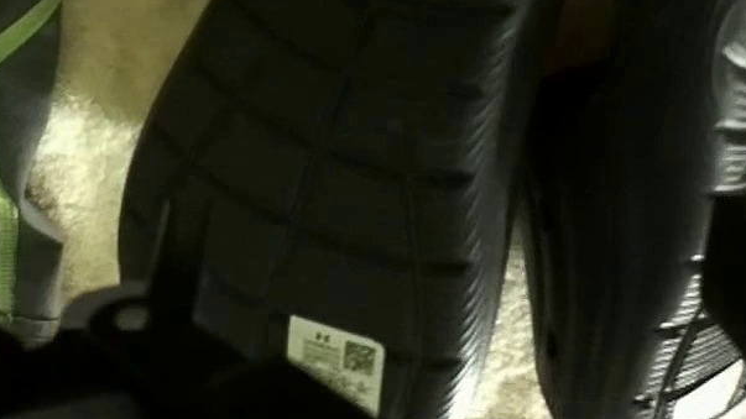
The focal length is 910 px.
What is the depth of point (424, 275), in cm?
23.0
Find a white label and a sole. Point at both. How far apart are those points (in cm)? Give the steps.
White label: pixel (334, 354), depth: about 24.2 cm
Sole: pixel (334, 127), depth: about 22.9 cm
Difference across the image: about 6.0 cm
Depth difference = 24.2 - 22.9 = 1.3 cm
Distance = sqrt(difference across the image^2 + depth difference^2) = sqrt(6.0^2 + 1.3^2) = 6.1 cm
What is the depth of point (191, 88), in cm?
24.8
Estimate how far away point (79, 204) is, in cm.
32.8
